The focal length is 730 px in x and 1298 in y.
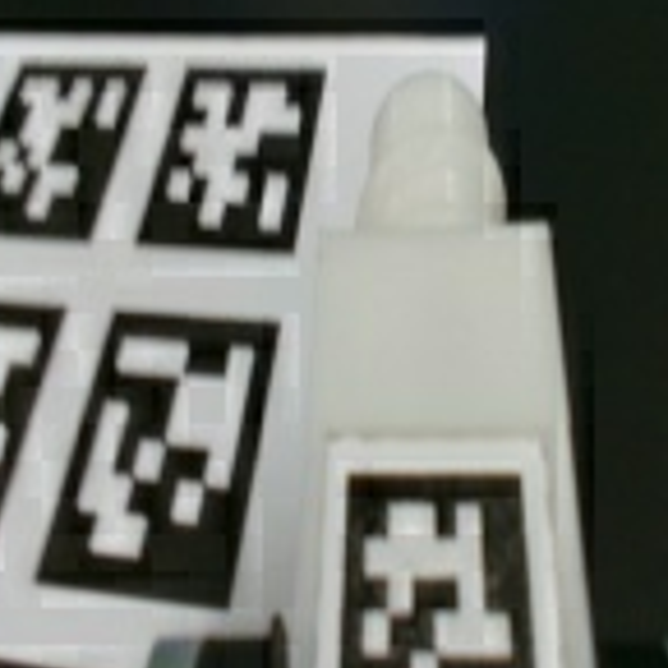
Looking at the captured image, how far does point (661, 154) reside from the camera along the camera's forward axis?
0.638ft

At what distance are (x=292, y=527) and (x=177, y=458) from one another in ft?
0.106

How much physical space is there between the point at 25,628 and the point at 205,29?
0.128 meters

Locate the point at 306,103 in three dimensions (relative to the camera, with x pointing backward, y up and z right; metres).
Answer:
(-0.226, 0.040, -0.009)

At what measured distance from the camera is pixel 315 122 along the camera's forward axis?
0.727ft

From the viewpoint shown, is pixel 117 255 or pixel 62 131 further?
pixel 62 131

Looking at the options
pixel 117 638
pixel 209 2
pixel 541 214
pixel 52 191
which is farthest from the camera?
pixel 209 2

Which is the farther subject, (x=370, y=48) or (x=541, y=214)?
(x=370, y=48)

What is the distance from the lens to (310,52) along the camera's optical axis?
236mm

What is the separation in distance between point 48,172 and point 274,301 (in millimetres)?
83

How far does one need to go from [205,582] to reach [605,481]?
90 millimetres

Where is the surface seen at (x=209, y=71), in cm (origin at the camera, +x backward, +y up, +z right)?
(-24.0, 4.8, -4.0)

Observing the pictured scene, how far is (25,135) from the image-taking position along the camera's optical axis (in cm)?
24.0

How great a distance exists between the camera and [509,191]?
0.649 ft

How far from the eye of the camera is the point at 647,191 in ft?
0.624

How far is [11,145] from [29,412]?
6.9cm

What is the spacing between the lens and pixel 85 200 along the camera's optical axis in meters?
0.223

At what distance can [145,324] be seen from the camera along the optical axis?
7.84 inches

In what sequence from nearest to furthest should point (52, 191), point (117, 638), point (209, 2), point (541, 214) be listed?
point (117, 638) < point (541, 214) < point (52, 191) < point (209, 2)

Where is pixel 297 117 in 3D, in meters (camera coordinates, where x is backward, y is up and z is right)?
(-0.224, 0.037, -0.011)

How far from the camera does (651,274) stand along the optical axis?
17.9 centimetres
